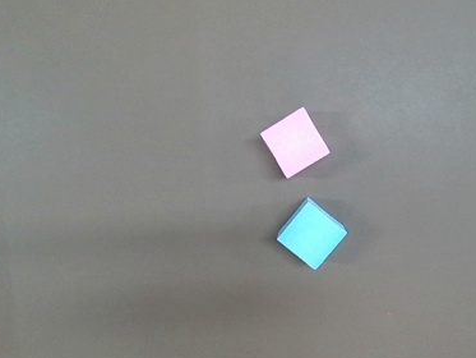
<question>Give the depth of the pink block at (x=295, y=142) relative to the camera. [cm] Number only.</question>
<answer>57.4</answer>
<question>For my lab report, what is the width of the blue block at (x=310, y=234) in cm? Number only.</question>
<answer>6.3</answer>
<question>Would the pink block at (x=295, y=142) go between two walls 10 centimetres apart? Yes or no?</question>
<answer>Yes</answer>
